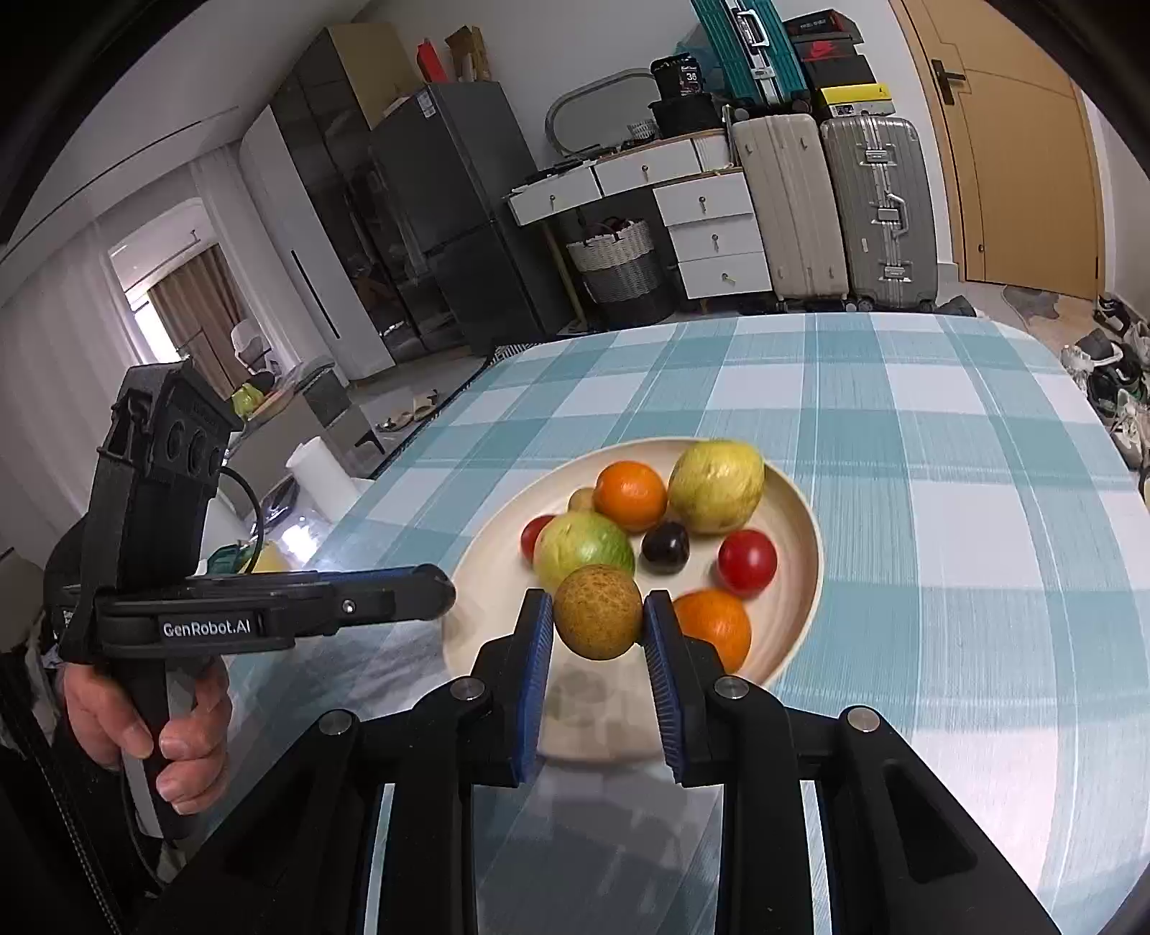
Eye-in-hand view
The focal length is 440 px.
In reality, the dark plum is 2.7 centimetres wide.
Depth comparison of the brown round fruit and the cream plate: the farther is the cream plate.
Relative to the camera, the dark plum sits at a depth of 23.3 centimetres.
